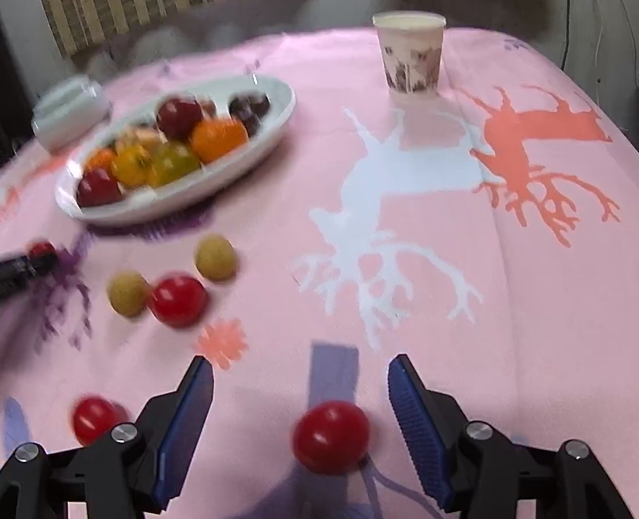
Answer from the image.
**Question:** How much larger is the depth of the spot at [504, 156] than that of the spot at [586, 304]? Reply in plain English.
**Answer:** 0.086 m, approximately.

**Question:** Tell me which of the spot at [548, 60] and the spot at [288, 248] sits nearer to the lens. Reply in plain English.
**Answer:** The spot at [288, 248], by the look of it.

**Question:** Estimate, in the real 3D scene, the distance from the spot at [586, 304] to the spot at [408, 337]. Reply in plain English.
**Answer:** roughly 0.104 m

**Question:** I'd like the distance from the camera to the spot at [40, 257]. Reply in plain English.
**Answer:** 0.233 m or so.

